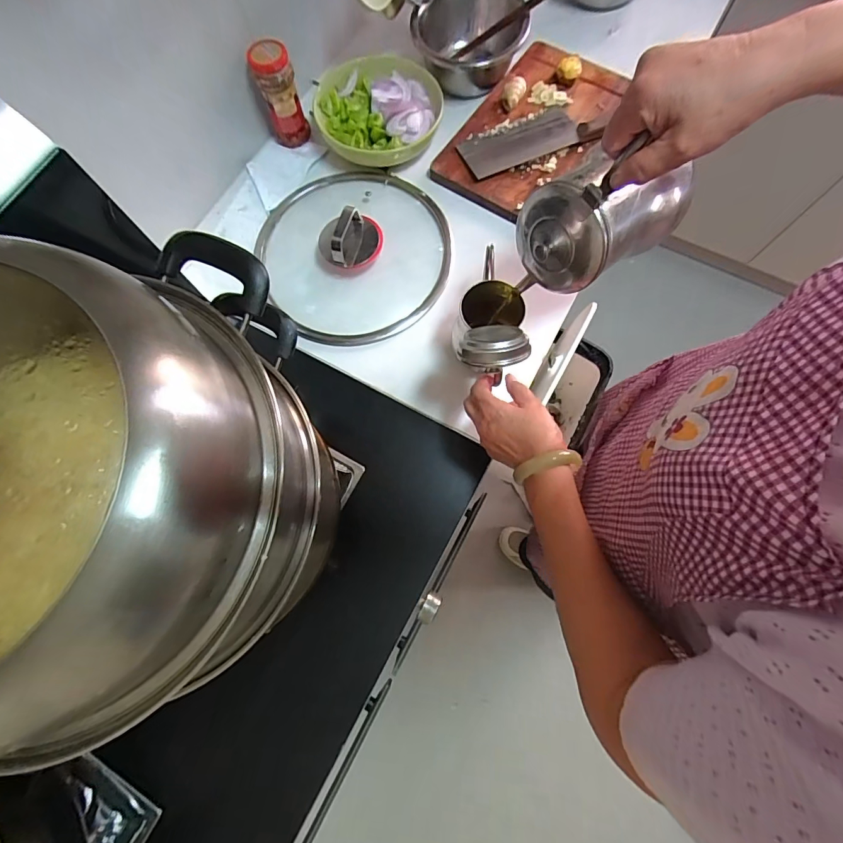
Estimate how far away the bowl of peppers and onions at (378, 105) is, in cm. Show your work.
Edge pixels: (312, 110), (443, 110)
Physical span: about 22.0 cm
Span in the image = 443 - 312 = 131 px
Focal length: about 420 px
Distance from the camera = focal length * physical span / span in the image = 420 * 22.0 / 131 = 70.5 cm
